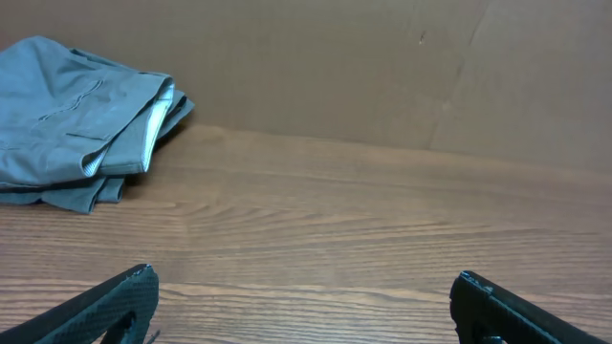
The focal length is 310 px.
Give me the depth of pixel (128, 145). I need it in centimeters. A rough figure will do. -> About 35 centimeters
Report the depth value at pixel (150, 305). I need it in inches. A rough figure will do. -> About 4 inches
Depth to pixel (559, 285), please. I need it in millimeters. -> About 358 millimeters
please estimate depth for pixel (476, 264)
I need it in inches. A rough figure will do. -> About 14 inches
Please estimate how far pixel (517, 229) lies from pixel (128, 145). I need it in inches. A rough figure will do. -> About 21 inches
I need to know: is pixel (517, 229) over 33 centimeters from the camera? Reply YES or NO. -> YES
